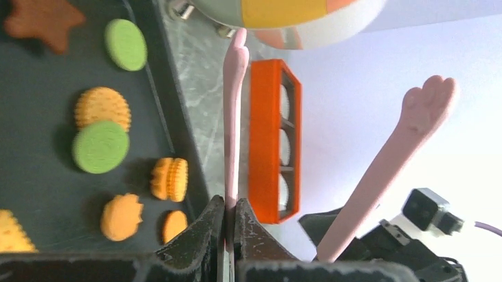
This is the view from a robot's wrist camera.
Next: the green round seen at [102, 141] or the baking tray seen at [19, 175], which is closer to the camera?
the baking tray
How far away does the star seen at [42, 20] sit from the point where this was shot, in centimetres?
18.6 centimetres
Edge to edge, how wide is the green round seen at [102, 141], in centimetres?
4.5 centimetres
